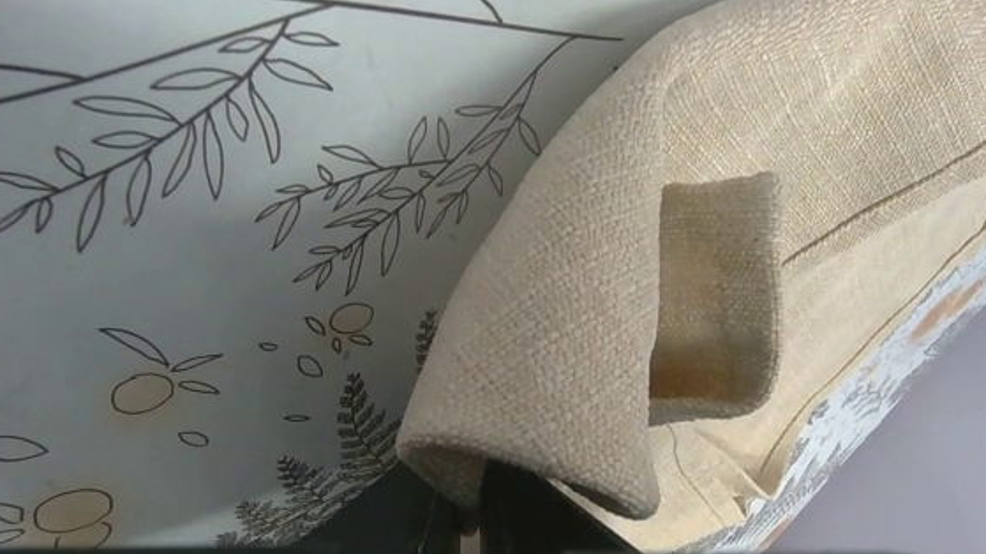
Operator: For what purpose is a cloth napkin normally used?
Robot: Wiping the hands and mouth
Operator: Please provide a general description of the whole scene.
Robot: A beige, coarsely woven cloth lies folded and draped across the right side of the view, on a pale surface printed with dark line drawings of leafy branches, ferns and round fruit. A dark object, probably part of the gripper, is visible at the bottom edge beneath the cloth. A plain greyish-purple area fills the lower right corner.
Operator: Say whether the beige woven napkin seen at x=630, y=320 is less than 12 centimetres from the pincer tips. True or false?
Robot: true
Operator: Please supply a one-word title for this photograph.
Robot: Fabric
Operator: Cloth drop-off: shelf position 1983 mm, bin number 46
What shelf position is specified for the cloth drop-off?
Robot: 1983 mm
